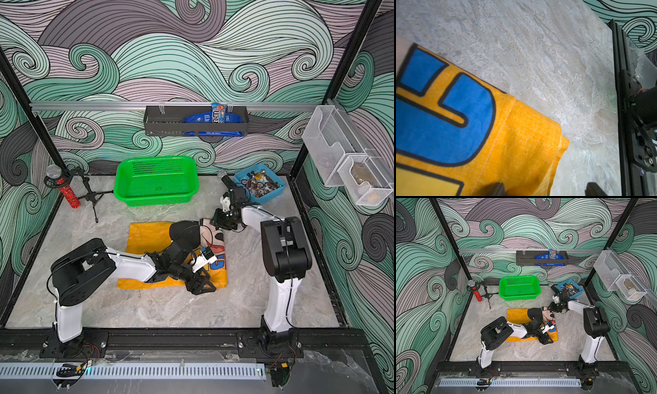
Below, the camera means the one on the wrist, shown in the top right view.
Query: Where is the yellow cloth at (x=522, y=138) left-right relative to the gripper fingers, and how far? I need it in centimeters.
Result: Left: 1.7 cm
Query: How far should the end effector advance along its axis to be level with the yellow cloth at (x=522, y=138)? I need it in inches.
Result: Approximately 0.7 in
